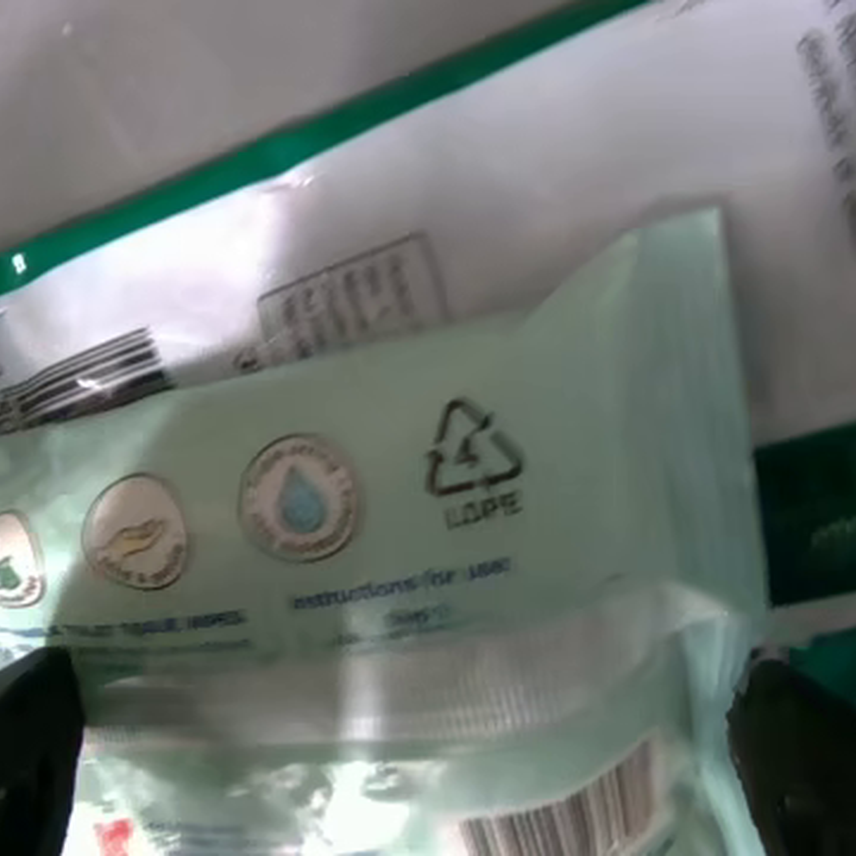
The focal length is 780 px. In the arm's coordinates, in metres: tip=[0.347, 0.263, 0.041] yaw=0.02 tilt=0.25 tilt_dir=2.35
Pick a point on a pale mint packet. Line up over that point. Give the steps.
Pale mint packet: at (386, 559)
Where the gripper would land: (407, 701)
Offset right in the picture ≈ 0.000 m
Offset up in the picture ≈ 0.026 m
Picture right, in the arm's axes = (cos(yaw), sin(yaw)) = (cos(0.02), sin(0.02)) = (1.000, 0.020)
Picture up, in the arm's axes = (-sin(yaw), cos(yaw)) = (-0.020, 1.000)
Move = offset right · picture right + offset up · picture up = 0.000 · (1.000, 0.020) + 0.026 · (-0.020, 1.000) = (-0.001, 0.026) m
Goal = tip + move = (0.347, 0.263) + (-0.001, 0.026) = (0.346, 0.289) m
Length of the move = √((-0.001)² + 0.026²) = 0.026 m
Already lined up (within 0.02 m)? 0.026 ≥ 0.02, so no
